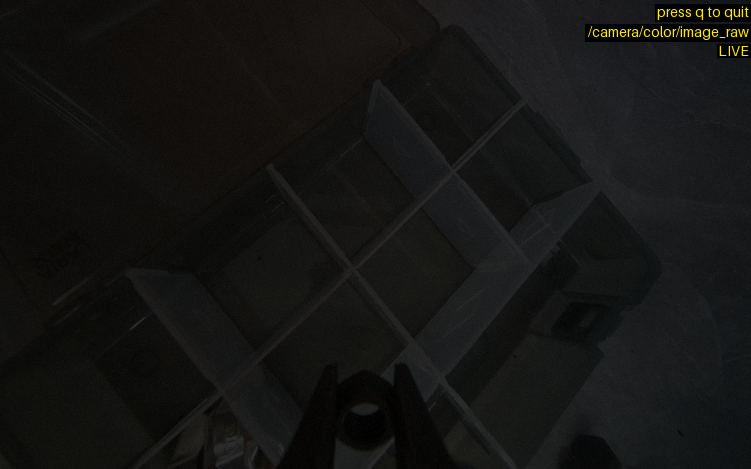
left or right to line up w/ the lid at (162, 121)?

left

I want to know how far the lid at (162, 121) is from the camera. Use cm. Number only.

17.8

